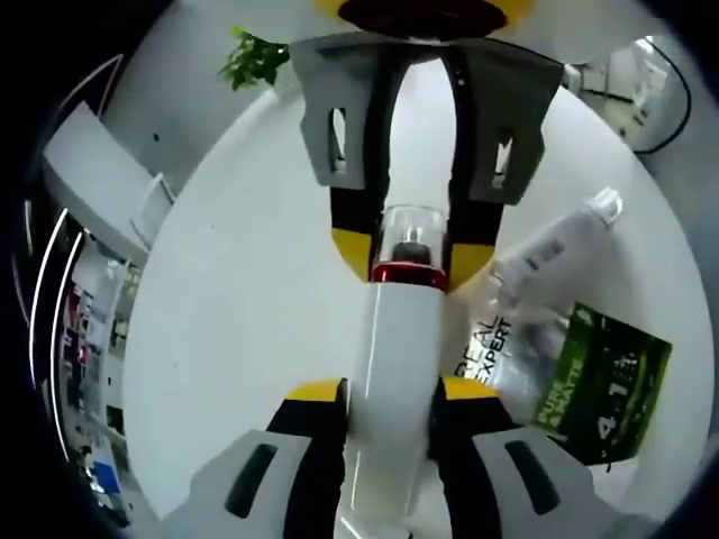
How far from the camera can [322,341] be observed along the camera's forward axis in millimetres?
157

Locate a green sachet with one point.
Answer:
(601, 382)

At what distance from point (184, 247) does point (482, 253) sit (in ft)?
1.645

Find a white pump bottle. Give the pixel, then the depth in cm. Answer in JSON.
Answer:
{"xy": [388, 382], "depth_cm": 9.6}

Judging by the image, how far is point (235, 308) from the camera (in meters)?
0.206

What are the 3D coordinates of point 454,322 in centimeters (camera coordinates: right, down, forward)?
(4.1, 2.7, 13.1)

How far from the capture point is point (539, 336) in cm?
10.8

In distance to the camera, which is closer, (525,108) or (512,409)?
(525,108)

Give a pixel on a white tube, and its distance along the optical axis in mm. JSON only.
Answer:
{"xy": [562, 236], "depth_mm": 98}

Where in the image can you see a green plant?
(253,56)

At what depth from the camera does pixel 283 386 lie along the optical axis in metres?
0.151

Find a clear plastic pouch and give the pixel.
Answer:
(511,348)

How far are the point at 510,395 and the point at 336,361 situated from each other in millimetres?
108

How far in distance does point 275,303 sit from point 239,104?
2.377 m

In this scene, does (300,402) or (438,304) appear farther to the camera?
(438,304)

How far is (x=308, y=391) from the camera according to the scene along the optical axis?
0.088 m

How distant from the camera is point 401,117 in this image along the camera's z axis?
254 millimetres

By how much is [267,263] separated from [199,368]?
0.497 ft

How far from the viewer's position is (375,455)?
3.36 inches

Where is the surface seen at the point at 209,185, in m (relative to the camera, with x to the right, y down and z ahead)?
(-0.438, -0.229, 0.450)

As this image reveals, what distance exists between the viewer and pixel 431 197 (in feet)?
0.586

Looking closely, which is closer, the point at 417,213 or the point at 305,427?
the point at 305,427
